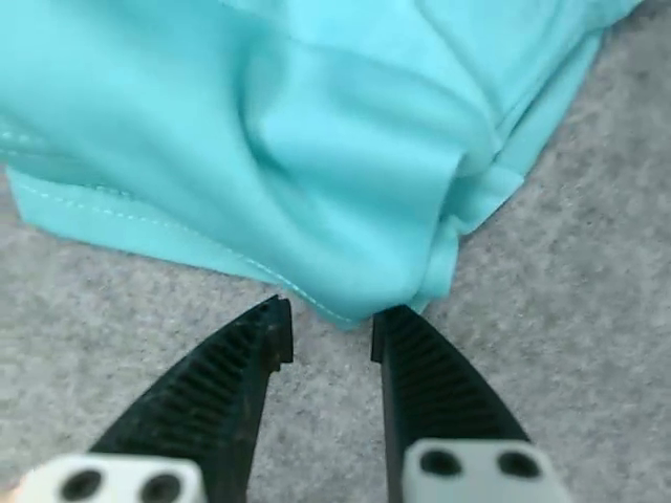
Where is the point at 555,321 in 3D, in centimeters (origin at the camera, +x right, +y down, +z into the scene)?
(7.0, 2.3, 14.9)

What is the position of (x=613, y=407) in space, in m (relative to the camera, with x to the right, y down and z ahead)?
(0.095, 0.054, 0.159)

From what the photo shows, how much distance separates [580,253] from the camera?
143 mm

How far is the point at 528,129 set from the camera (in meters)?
0.124

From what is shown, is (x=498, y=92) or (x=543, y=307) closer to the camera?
(x=498, y=92)

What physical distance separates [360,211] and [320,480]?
0.098 metres

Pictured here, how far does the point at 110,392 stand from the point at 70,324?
2.4 centimetres

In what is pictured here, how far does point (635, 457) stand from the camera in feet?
0.546

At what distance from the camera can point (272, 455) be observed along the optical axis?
0.154 meters

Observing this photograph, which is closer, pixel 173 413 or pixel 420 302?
pixel 173 413

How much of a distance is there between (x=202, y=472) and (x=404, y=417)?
0.119 feet

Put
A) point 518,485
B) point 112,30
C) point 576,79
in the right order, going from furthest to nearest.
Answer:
point 576,79 → point 112,30 → point 518,485

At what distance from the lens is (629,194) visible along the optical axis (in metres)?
0.139

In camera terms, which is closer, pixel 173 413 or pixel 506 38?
pixel 173 413

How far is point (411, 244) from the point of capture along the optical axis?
0.382ft

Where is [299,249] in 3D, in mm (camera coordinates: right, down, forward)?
(-7, 1, 113)

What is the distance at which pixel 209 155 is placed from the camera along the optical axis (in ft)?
0.343

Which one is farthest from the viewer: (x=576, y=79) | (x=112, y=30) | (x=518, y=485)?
(x=576, y=79)

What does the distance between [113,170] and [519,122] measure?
0.329 feet

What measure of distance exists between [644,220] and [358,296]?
3.60 inches

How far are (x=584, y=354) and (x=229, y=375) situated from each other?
116 mm

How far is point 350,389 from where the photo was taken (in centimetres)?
15.0

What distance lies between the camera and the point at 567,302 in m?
0.147
